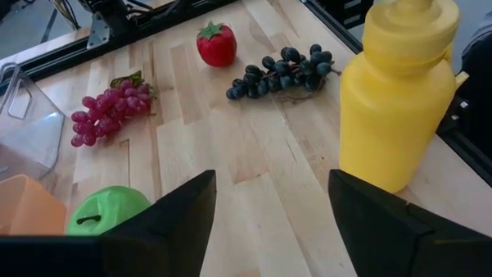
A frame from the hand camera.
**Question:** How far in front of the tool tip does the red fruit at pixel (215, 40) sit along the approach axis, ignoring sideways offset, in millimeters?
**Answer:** about 333 mm

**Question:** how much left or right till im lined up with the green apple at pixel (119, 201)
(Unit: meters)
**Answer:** left 0.137 m

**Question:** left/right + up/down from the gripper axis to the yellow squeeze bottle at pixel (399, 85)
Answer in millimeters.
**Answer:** right 83 mm, then up 27 mm

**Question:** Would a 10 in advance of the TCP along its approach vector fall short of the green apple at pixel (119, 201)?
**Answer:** nope

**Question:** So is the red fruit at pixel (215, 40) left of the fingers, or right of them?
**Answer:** left

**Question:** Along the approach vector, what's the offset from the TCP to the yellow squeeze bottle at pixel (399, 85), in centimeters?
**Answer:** about 6.9 cm

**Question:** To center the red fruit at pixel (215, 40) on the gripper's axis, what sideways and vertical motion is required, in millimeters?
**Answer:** left 63 mm, then up 49 mm

